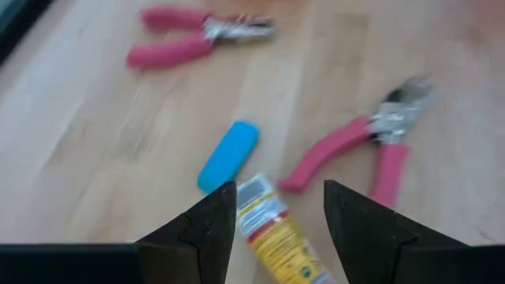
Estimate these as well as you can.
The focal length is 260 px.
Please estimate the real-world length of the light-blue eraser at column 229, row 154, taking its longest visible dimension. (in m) 0.058 metres
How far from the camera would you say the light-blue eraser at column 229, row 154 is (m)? 0.175 metres
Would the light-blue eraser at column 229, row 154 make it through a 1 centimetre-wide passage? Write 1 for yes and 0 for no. 0
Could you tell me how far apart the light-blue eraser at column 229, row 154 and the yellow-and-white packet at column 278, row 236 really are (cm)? 6.3 centimetres
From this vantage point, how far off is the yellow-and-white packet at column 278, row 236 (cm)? 14.1 centimetres
